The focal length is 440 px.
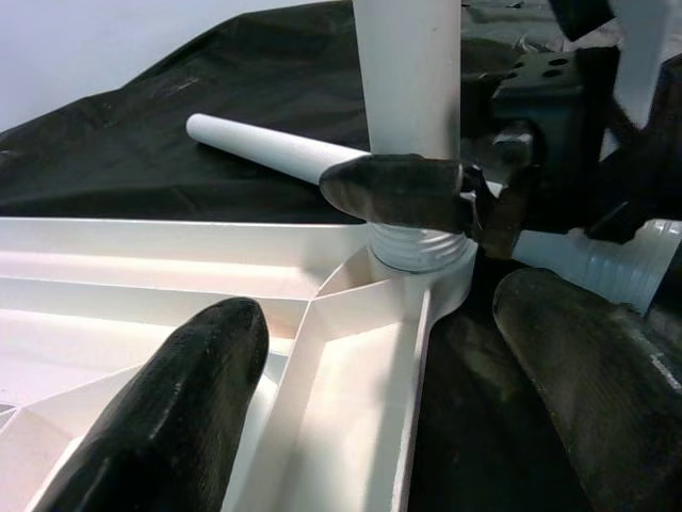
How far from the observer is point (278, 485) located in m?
0.16

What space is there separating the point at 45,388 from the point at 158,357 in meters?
0.19

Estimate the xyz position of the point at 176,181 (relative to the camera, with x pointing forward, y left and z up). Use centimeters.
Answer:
(34.2, 13.3, 5.9)

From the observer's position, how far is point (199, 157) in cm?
36.6

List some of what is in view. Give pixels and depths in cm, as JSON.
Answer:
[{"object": "spare leg", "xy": [268, 149], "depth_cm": 31.6}]

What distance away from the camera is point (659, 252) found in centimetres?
16.1

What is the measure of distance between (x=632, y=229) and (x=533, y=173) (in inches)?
1.27

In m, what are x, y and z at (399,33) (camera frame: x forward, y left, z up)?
(0.144, -0.018, 0.075)

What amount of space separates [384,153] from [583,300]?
11.5 cm

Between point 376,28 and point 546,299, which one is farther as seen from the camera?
point 376,28

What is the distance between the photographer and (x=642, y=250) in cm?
16.3

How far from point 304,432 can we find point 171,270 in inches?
5.34

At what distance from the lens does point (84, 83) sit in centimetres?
48.2

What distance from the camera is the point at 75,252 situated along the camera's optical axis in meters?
0.28

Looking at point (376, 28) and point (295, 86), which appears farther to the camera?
point (295, 86)

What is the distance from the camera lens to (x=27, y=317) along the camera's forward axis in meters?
0.24

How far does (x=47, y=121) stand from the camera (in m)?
0.43

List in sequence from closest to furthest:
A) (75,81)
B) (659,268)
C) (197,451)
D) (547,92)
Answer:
(197,451) < (547,92) < (659,268) < (75,81)
